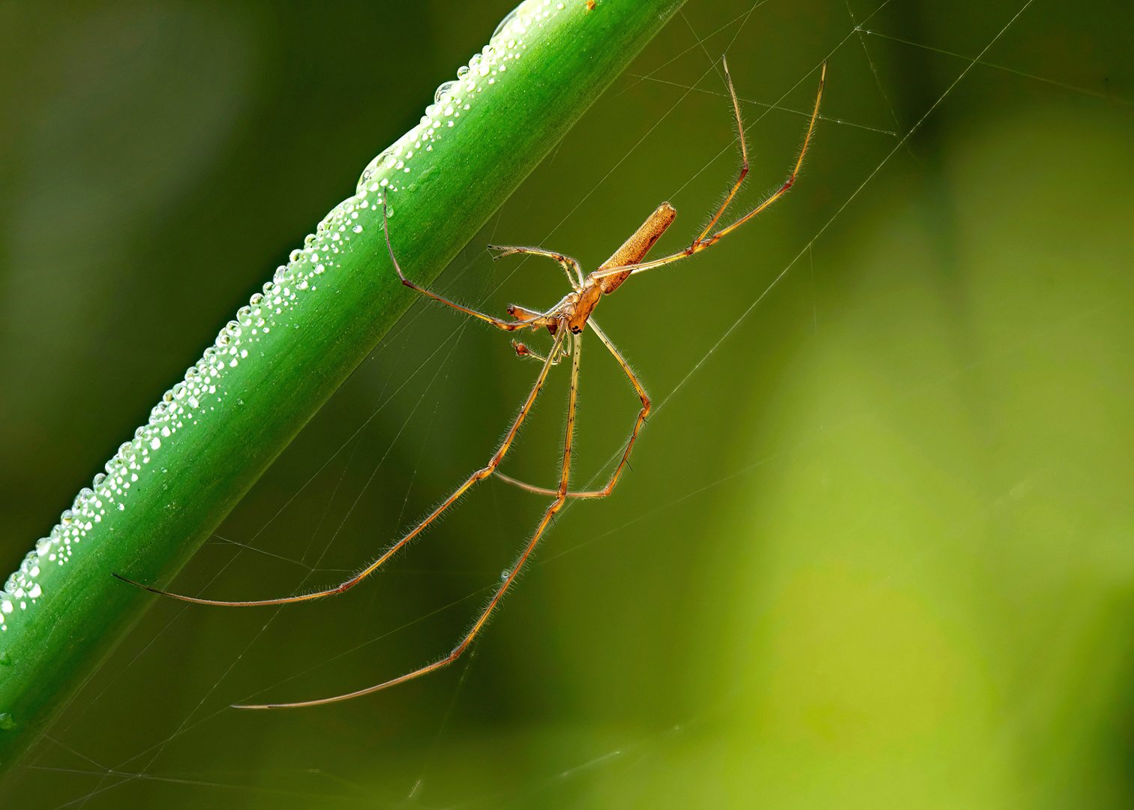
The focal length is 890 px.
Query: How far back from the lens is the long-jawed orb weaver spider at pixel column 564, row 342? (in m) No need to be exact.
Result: 0.04 m
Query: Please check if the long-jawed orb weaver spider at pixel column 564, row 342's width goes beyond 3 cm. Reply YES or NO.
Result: NO
